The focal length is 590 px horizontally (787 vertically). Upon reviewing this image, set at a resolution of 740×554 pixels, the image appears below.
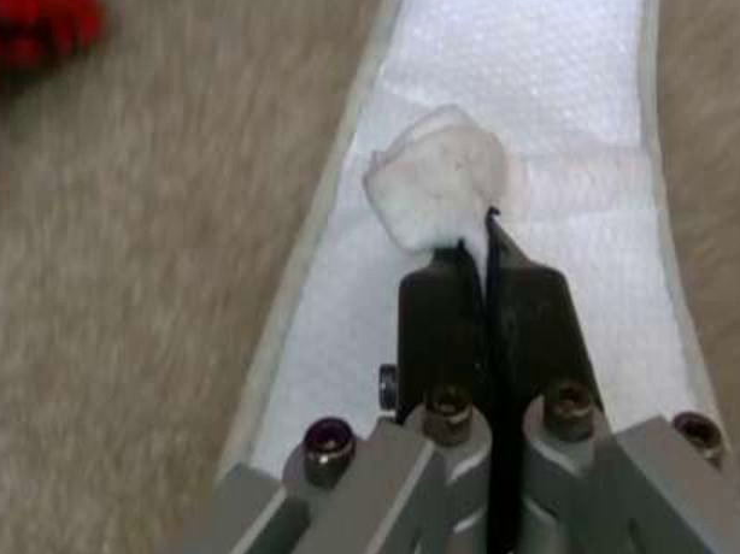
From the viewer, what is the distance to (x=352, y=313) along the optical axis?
158mm

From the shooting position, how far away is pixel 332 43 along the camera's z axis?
0.197 meters

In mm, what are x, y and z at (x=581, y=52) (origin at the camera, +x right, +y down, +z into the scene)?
(64, -51, 171)

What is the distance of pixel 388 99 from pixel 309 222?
0.122 feet

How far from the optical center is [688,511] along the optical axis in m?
0.067

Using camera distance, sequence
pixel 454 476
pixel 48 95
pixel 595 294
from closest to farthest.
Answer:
pixel 454 476 → pixel 595 294 → pixel 48 95

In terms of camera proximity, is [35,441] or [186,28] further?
[186,28]

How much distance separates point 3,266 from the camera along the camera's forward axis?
0.180 m

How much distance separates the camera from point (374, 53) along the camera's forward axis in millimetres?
189

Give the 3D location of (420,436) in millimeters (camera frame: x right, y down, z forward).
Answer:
(8, 17, 86)

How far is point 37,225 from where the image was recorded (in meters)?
0.183

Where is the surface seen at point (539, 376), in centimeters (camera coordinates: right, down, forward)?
(3.0, 1.3, 10.2)

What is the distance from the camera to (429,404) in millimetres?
95

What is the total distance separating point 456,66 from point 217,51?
81 millimetres

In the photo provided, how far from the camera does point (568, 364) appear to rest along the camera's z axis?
104 mm

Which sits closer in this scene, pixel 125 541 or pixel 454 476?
pixel 454 476

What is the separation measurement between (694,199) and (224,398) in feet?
0.466

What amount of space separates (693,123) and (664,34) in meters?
0.028

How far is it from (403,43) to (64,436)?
0.418 ft

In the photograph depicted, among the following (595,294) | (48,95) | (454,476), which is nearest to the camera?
(454,476)

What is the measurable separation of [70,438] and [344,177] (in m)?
0.091

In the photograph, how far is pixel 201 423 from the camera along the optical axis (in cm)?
16.0

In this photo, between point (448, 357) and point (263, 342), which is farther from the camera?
point (263, 342)
